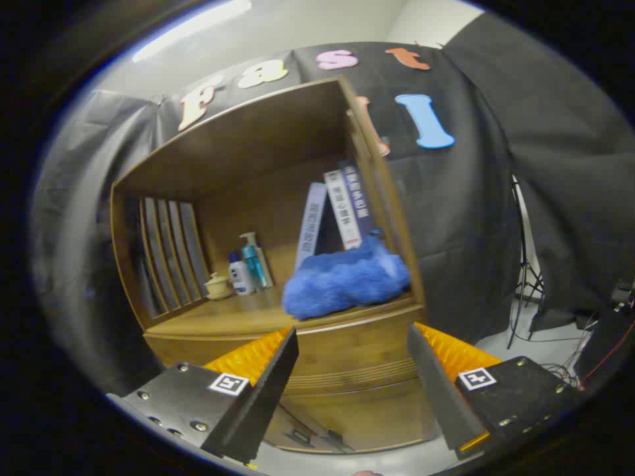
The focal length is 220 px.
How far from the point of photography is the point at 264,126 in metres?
0.361

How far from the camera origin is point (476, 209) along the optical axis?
58.6 cm

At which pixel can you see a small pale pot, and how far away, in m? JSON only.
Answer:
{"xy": [217, 285], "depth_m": 0.550}

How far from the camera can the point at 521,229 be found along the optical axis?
0.619 m

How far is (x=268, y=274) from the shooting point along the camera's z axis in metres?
0.606

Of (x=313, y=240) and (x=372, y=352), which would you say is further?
(x=313, y=240)

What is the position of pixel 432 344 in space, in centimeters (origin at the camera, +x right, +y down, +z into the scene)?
(6.3, 7.0, 9.7)

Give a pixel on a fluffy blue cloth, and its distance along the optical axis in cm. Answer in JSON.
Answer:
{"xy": [344, 281], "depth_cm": 24.4}

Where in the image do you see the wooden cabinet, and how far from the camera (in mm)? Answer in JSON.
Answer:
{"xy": [242, 151], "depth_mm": 442}

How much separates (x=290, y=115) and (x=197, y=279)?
1.827 feet

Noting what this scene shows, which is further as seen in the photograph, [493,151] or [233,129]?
[493,151]

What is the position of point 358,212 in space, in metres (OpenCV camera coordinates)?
(0.078, -0.057, 0.413)

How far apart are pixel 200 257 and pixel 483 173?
1025 millimetres

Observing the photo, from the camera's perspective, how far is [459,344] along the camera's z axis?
8.7cm

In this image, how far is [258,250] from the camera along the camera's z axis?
0.598 meters

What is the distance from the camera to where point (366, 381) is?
22.7cm

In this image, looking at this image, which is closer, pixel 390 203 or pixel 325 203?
pixel 390 203

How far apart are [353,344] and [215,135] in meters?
0.450

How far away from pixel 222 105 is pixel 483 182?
1.115 metres

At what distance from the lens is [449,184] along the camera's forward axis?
0.605 m
